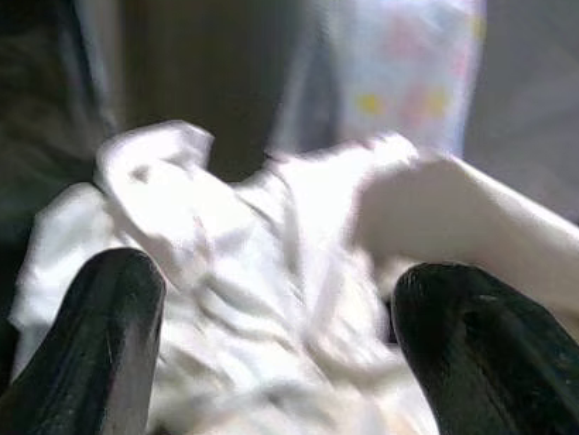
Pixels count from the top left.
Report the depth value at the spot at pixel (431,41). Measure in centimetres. 56.4 centimetres.
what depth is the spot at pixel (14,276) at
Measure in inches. 12.9 inches.
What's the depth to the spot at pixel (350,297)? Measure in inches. 15.7 inches.
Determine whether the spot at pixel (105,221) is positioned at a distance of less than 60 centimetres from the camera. Yes.
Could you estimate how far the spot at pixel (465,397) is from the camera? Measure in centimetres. 7.9 centimetres.
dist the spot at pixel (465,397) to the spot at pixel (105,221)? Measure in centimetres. 27.9 centimetres.
